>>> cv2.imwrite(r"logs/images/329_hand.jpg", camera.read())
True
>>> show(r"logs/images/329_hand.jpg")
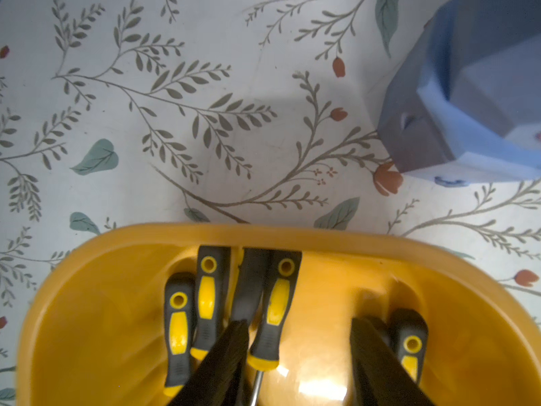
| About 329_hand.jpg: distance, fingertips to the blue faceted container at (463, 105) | 0.094 metres. |
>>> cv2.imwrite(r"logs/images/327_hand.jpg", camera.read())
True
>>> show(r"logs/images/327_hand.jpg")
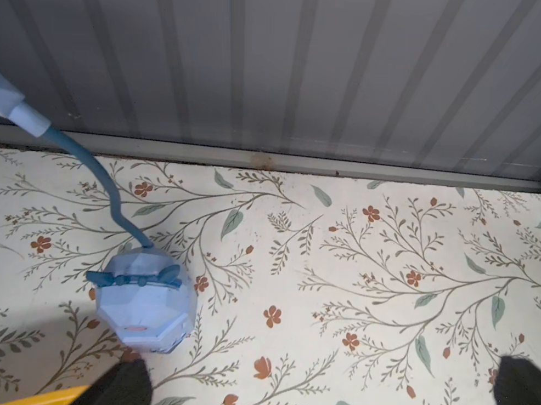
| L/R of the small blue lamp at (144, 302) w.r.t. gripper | Left. |
